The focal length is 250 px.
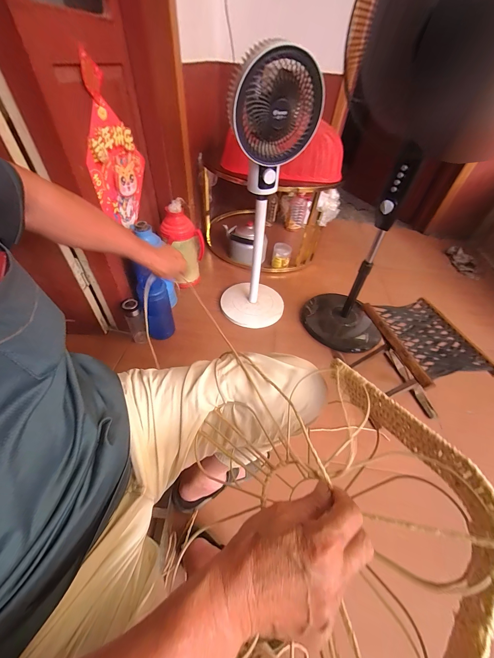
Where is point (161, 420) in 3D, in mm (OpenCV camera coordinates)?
(-136, 145, 391)

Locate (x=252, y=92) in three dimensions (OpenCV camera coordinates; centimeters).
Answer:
(1.3, -52.8, 55.1)

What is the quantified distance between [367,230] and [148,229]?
1.523 meters

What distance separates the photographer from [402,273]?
1.546 metres

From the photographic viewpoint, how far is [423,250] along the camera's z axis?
168.8 cm

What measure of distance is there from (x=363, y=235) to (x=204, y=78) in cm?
127.4

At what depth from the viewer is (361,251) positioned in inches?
62.95

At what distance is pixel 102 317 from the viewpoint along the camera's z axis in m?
0.961

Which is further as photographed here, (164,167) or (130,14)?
(164,167)

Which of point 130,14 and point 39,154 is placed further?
point 130,14

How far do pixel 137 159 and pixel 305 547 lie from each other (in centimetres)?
120.3

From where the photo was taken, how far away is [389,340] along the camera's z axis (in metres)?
0.730

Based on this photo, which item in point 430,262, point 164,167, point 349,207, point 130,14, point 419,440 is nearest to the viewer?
point 419,440

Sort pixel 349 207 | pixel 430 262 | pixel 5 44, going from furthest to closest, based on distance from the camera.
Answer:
pixel 349 207 > pixel 430 262 > pixel 5 44

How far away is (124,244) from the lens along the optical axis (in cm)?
49.4

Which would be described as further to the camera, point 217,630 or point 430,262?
point 430,262

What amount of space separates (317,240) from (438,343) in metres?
1.042

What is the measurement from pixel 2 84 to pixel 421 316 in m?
1.190

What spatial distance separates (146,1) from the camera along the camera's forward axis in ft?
2.327

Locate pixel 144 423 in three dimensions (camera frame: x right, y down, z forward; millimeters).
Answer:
(-161, 148, 387)

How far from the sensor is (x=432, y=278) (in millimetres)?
1527

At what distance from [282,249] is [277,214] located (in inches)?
21.42

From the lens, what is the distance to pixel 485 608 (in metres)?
0.194
